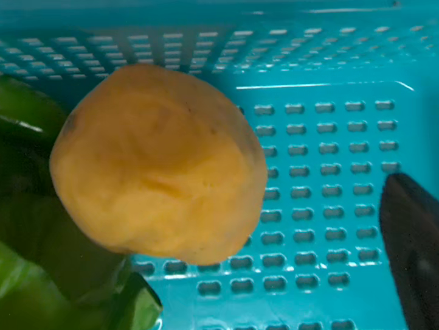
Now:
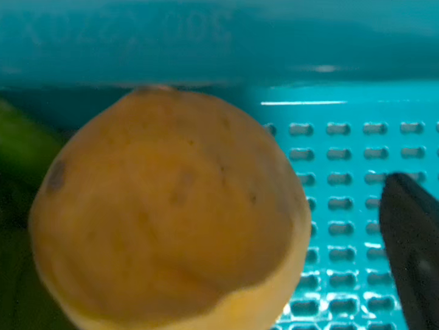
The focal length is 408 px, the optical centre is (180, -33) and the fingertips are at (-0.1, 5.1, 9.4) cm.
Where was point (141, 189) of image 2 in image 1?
[132, 124]
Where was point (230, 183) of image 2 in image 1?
[196, 120]
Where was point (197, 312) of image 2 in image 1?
[174, 209]
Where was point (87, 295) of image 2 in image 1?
[95, 201]
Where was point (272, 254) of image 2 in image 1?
[227, 173]
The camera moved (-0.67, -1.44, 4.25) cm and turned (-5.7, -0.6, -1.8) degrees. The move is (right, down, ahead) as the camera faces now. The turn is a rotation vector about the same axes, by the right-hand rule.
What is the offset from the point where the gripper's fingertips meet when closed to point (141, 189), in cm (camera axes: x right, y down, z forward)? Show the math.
In image 1: (132, 124)
Lens distortion: small
With the camera's turn undone = (132, 124) rotated by (5.7, 0.6, 1.8) degrees = (134, 77)
Disparity in y = 77 - 189 = -112 px
Pixels from centre = 77 - (-33) = 110 px
Depth = (focal length * move down - pixels from centre * move ahead) / disparity = (408 * (-1.44) - 110 * 4.25) / (-112) = (-587.52 - 467.5) / (-112) = -1055.02 / (-112) = 9.4 cm
Right of the camera ~ -0.9 cm
Down from the camera ~ 4.8 cm
From the fingertips = (right, down, depth) - fingertips = (-0.9, 4.8, 9.4) - (-0.1, 5.1, 9.4) = (-0.8, -0.3, 0.0) cm
Is that point where the fingertips would close? yes
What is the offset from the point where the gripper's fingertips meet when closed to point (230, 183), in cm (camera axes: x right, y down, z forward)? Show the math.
In image 1: (196, 120)
Lens distortion: small
With the camera's turn undone = (196, 120) rotated by (5.7, 0.6, 1.8) degrees = (196, 76)
Disparity in y = 76 - 183 = -107 px
Pixels from centre = 76 - (-33) = 109 px
Depth = (focal length * move down - pixels from centre * move ahead) / disparity = (408 * (-1.44) - 109 * 4.25) / (-107) = (-587.52 - 463.25) / (-107) = -1050.77 / (-107) = 9.8 cm
Right of the camera ~ 1.2 cm
Down from the camera ~ 4.9 cm
From the fingertips = (right, down, depth) - fingertips = (1.2, 4.9, 9.8) - (-0.1, 5.1, 9.4) = (1.3, -0.2, 0.4) cm
Is that point where the fingertips would close? yes
